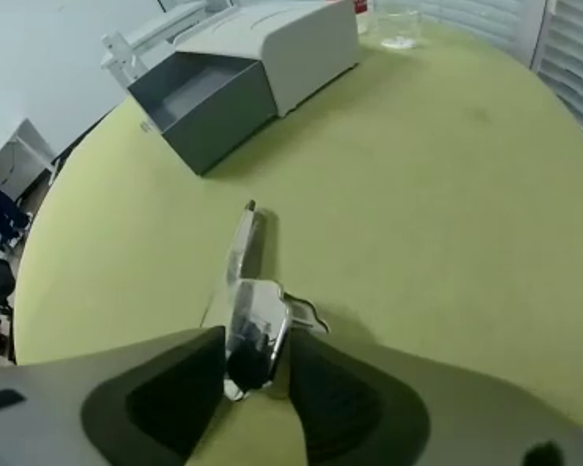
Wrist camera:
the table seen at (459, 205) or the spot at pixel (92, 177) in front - the table seen at (459, 205)
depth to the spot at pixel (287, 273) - 16.3 centimeters
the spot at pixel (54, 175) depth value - 200.1 centimeters
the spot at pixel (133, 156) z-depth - 29.0 centimeters
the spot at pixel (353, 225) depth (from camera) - 17.0 centimeters
